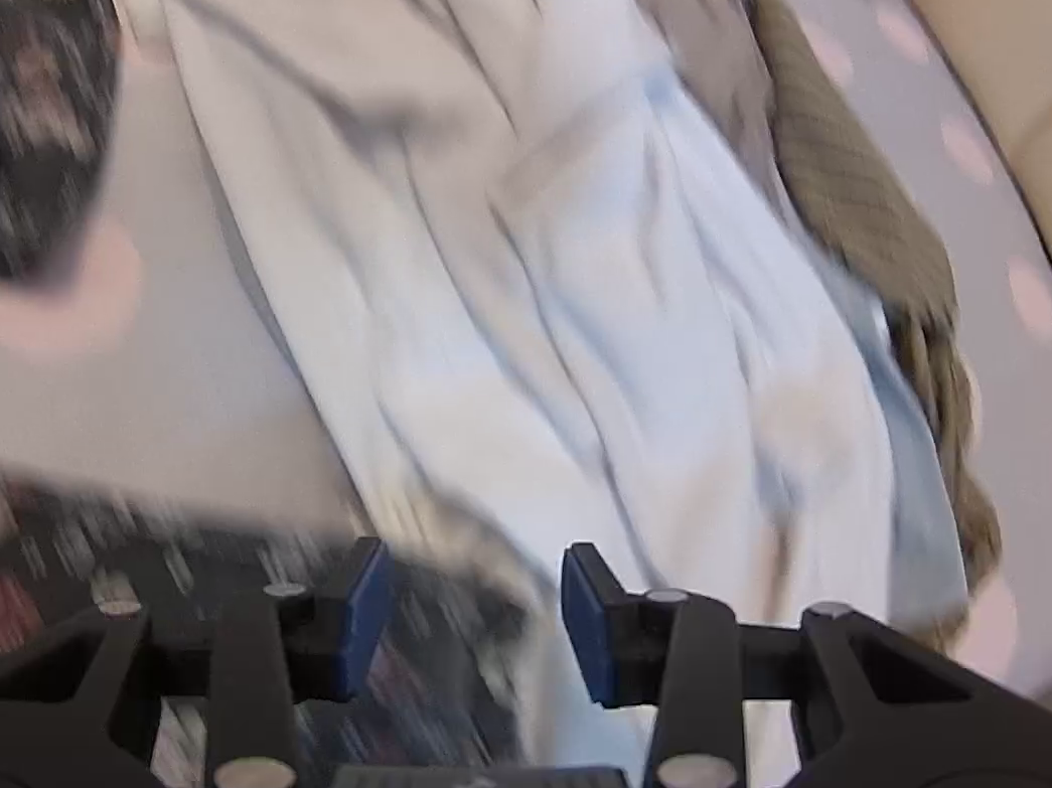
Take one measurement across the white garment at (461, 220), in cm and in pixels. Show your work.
Real size ~ 17.6 cm
Edge pixels: (273, 311), (696, 107)
Apparent size = sqrt((696 - 273)**2 + (311 - 107)**2) = 470 px
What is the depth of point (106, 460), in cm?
25.5
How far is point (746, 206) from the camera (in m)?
0.265
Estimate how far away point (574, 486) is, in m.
0.230
